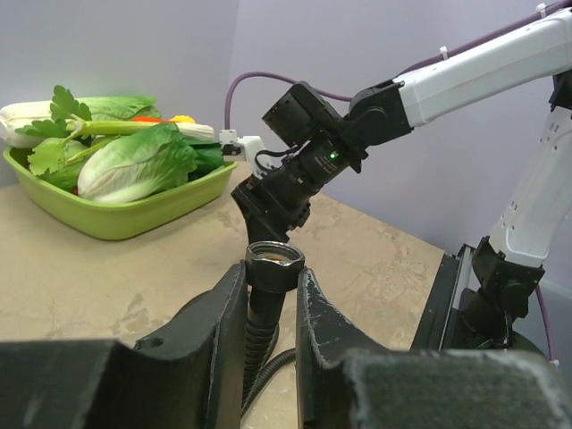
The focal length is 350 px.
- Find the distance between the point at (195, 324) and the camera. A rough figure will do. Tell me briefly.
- The estimated depth of the point at (195, 324) from the camera is 9cm.
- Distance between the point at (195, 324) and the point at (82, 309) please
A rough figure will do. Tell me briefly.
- The point at (82, 309) lies at a distance from the point at (195, 324) of about 41cm.
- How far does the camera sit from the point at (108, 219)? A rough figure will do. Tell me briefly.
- The estimated depth of the point at (108, 219) from the camera is 50cm.
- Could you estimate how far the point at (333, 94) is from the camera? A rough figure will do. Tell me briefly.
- In this image, the depth of the point at (333, 94) is roughly 84cm.
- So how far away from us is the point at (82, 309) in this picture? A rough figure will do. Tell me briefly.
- The distance from the camera to the point at (82, 309) is 42cm.
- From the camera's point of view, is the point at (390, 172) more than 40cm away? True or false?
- true
